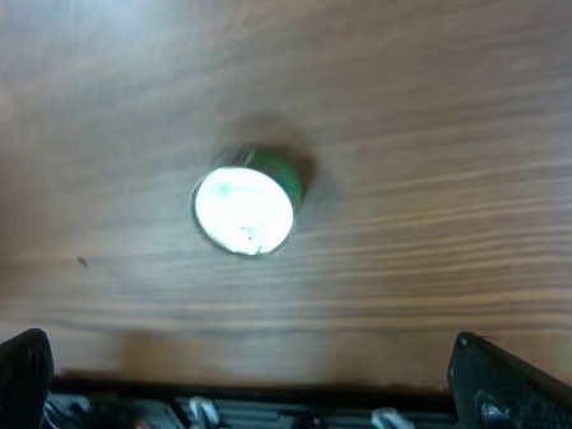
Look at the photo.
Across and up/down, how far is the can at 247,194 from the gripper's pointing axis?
0.3 cm to the left / 3.8 cm down
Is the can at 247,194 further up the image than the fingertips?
Yep
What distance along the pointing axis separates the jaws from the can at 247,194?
17.5 cm
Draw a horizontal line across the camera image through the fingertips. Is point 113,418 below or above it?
Below
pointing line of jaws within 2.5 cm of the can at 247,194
Nope
